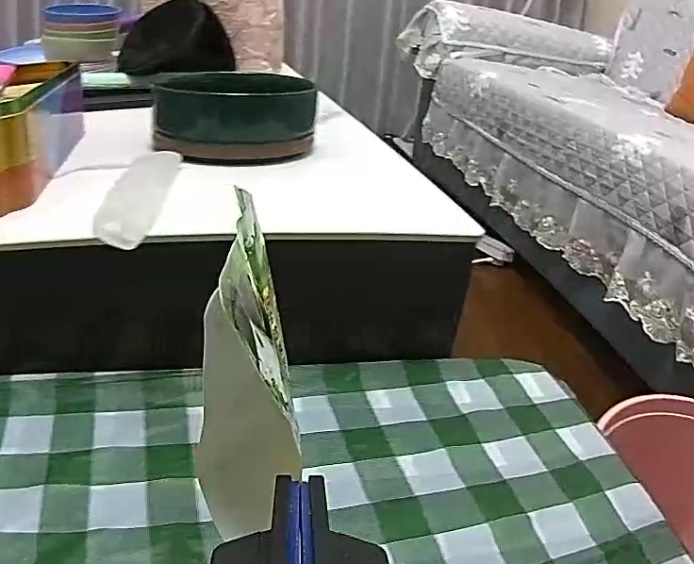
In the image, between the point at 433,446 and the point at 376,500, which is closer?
the point at 376,500

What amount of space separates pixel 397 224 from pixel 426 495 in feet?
0.544

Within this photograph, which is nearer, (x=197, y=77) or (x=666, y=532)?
(x=666, y=532)

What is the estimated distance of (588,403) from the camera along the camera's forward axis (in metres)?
0.908

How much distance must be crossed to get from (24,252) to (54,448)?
11.6 centimetres

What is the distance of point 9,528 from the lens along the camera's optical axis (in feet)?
0.777

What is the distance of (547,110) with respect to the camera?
1127 mm

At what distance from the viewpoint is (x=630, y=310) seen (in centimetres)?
87.5

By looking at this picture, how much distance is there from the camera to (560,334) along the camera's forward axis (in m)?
1.092

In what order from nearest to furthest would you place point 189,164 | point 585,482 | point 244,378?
1. point 244,378
2. point 585,482
3. point 189,164

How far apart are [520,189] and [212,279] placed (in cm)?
103.7

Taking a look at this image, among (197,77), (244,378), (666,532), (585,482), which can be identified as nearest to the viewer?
(244,378)

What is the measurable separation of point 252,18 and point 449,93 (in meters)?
0.902

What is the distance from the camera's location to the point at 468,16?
5.311 ft

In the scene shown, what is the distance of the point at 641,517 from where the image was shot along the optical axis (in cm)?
29.1

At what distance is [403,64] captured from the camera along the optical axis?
85.96 inches

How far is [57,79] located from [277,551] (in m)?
0.428

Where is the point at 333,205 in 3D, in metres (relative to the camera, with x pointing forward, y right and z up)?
(0.385, -0.009, 0.051)

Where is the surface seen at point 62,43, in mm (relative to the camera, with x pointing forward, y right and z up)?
(708, -393, 351)

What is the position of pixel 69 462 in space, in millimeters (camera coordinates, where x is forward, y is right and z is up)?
(287, -155, -99)

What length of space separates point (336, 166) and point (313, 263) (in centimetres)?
14.5

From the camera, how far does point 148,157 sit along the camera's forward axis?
0.424 m

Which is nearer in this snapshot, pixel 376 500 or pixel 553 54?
pixel 376 500
